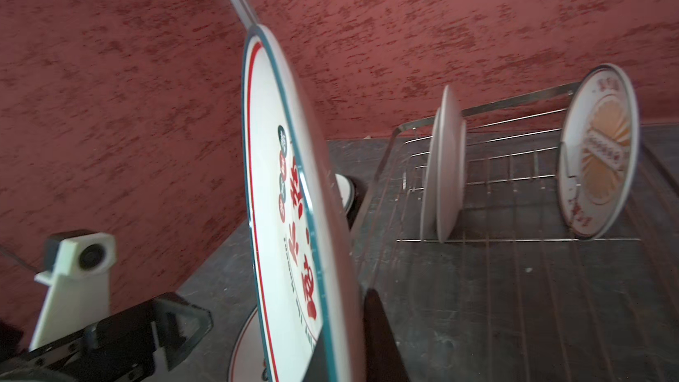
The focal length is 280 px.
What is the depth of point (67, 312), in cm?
23.6
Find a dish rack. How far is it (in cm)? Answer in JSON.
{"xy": [526, 313], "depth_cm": 30.5}
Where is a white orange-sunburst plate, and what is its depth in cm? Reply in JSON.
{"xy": [600, 135], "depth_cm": 30.9}
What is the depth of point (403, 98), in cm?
68.7
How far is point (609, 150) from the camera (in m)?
0.288
